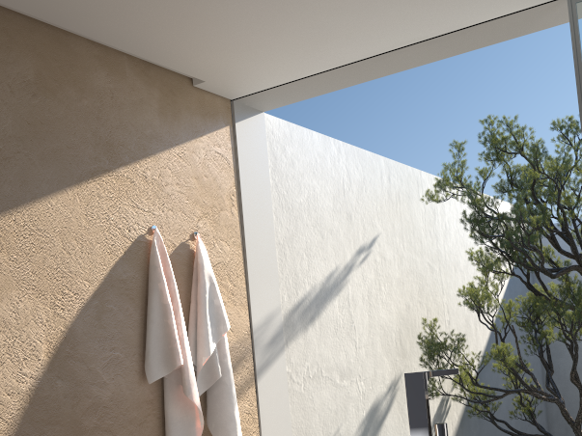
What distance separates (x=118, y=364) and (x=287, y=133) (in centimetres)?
245

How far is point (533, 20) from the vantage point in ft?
16.2

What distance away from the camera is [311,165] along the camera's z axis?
658 centimetres

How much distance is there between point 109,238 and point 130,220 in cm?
21

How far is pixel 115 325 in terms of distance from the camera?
15.2 feet

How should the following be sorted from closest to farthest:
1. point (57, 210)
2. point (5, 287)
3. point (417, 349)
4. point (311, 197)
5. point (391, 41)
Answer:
point (5, 287), point (57, 210), point (391, 41), point (311, 197), point (417, 349)

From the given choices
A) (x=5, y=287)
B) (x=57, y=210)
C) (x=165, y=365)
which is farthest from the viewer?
(x=165, y=365)

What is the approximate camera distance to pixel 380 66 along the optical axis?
545 cm

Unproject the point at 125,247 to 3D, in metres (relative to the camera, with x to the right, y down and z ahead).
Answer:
(-0.91, 0.17, 4.81)

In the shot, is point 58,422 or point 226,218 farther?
point 226,218

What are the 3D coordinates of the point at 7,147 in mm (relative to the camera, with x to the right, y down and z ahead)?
(-1358, -329, 4299)

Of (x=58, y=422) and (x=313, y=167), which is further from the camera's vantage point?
(x=313, y=167)

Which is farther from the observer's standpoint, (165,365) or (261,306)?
(261,306)

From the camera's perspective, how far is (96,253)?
4.62 m

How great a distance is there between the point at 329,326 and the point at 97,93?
2.50 metres

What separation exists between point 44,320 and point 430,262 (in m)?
4.58

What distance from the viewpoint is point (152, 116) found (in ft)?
17.1

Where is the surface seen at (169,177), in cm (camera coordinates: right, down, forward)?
(-72, -23, 522)

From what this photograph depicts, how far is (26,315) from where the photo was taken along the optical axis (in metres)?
4.17

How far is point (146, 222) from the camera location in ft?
16.4

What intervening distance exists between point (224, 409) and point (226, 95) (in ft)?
6.78

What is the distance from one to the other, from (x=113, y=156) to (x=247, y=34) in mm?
994

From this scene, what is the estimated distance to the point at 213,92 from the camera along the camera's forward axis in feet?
18.7
